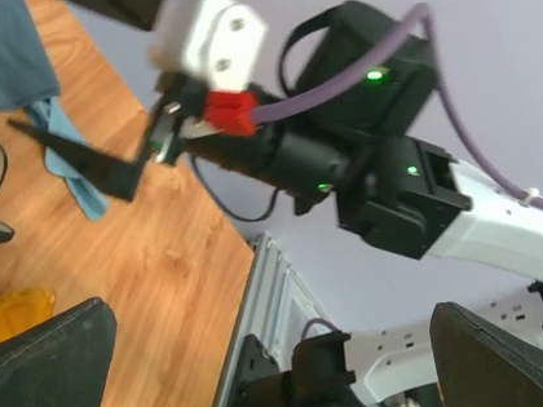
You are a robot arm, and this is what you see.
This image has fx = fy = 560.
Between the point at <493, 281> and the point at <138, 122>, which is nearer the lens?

the point at <138, 122>

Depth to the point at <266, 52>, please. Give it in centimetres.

72.9 centimeters

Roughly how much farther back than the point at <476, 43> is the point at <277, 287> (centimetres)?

15.4 centimeters

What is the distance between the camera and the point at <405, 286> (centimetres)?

90.6 centimeters

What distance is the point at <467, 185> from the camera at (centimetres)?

39.5 centimeters

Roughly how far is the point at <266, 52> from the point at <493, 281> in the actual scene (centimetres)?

50.1 centimeters

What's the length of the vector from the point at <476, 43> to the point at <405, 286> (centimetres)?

39.7 centimeters

